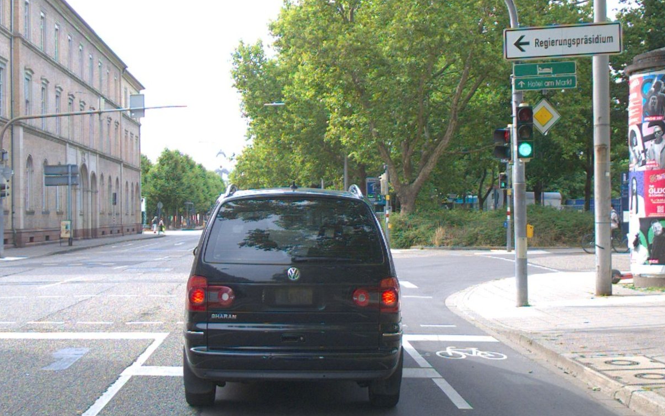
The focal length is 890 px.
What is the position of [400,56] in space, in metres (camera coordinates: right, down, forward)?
(2.60, -5.52, 34.51)

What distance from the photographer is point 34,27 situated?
47.2m

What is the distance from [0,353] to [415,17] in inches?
1003

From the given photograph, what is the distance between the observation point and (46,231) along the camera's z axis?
48.6 m

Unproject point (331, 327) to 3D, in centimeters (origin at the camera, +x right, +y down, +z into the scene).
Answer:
(-1, 82, 644)

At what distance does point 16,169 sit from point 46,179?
5.97 meters

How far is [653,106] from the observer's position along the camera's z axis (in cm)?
1654

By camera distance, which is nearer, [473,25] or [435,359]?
[435,359]

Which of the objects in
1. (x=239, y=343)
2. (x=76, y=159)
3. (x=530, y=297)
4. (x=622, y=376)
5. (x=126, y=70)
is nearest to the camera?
(x=239, y=343)

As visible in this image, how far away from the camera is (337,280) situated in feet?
21.2

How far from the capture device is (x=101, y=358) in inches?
373

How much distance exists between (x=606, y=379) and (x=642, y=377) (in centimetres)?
33

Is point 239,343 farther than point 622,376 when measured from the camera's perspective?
No

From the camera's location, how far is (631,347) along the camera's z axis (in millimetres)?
9832

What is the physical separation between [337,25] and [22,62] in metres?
16.8

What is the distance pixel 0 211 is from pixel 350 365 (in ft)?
127

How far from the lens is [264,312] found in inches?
255

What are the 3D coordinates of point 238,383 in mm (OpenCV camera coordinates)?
(-678, 1207, 6434)

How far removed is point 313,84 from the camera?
4419 cm

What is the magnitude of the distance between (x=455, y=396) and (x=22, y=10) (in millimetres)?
42010

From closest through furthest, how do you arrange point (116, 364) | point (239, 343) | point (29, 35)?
point (239, 343) < point (116, 364) < point (29, 35)

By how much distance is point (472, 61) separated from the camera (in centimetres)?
3436

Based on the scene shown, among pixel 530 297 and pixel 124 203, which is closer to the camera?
pixel 530 297
